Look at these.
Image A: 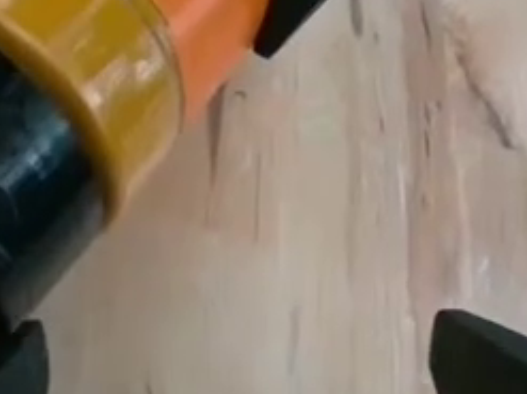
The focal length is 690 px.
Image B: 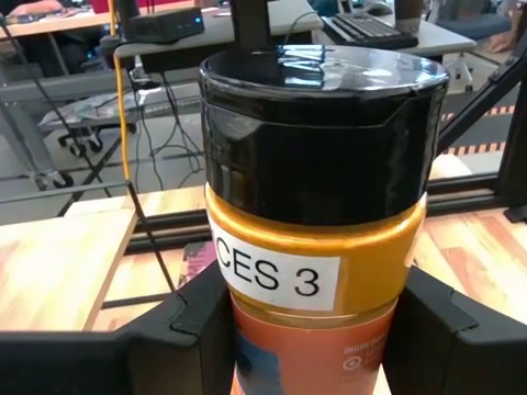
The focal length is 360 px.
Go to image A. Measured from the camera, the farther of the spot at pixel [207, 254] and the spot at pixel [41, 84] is the spot at pixel [207, 254].
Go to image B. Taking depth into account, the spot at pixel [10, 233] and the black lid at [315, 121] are 17.3 inches apart.
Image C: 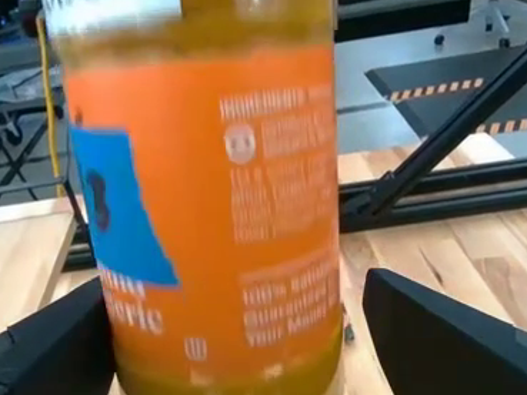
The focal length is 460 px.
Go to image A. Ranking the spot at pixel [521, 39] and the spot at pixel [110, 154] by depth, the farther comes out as the spot at pixel [521, 39].
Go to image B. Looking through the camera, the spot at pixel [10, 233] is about 15.1 inches away.
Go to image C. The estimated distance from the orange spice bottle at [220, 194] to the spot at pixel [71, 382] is 1.6 inches.
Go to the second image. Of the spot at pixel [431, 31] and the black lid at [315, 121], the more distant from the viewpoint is the spot at pixel [431, 31].
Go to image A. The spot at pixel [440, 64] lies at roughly 7.9 inches from the camera.
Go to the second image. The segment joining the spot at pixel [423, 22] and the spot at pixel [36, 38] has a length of 99.1 inches.
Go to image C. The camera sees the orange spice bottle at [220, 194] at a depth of 2.7 inches.
